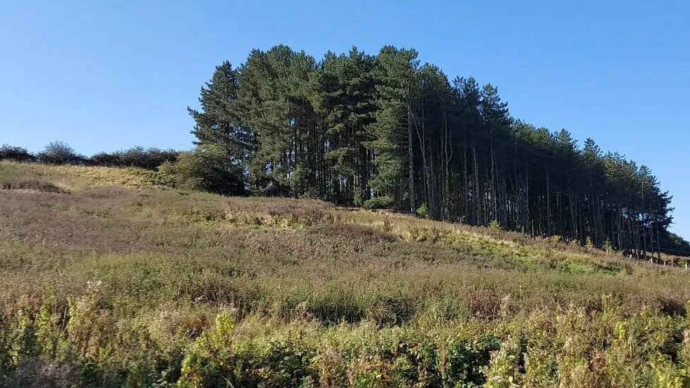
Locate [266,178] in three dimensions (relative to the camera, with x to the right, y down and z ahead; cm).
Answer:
(-791, -153, 4758)

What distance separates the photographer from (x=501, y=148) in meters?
54.8

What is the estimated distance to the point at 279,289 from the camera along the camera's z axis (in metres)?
10.1

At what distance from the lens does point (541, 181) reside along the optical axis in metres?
64.7

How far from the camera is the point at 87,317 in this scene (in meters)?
5.67

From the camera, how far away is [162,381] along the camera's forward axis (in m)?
4.64

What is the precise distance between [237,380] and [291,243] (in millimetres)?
14095

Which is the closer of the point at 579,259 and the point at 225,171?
the point at 579,259

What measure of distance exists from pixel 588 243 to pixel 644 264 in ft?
13.8

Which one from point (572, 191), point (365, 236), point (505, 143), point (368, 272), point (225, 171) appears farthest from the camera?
point (572, 191)

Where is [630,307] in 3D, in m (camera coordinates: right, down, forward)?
(7.00, 2.77, 11.47)

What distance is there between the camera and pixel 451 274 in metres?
14.1

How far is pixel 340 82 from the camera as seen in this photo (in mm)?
44503

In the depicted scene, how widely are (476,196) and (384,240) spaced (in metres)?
30.8

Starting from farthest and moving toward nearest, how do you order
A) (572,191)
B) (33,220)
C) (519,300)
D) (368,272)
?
1. (572,191)
2. (33,220)
3. (368,272)
4. (519,300)

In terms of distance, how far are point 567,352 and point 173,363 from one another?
4.50 meters

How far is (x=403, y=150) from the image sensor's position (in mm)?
45882

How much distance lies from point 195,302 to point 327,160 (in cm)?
3945

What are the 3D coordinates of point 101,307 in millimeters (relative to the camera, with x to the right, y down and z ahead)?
(-3647, 1702, 7083)

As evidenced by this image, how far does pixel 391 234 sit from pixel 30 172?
31.4 metres

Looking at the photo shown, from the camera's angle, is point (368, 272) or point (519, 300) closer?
point (519, 300)

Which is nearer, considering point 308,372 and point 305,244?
point 308,372

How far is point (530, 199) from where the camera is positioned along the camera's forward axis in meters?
68.3
